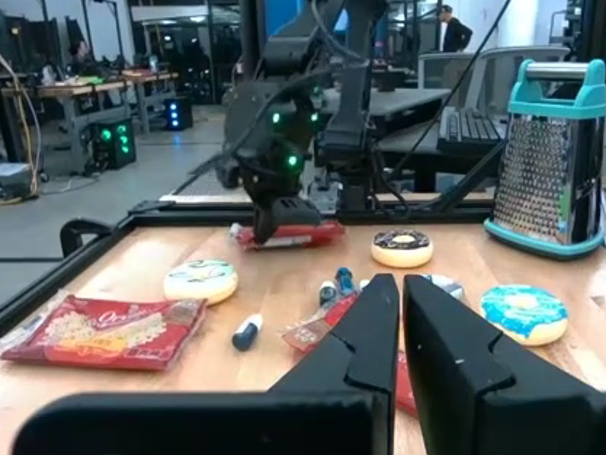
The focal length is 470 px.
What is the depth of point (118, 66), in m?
5.046
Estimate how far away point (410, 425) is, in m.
0.354
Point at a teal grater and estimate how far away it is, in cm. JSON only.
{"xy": [544, 220], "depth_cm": 63.3}
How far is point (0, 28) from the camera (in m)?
3.628
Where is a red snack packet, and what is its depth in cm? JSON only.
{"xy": [95, 333], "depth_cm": 45.1}
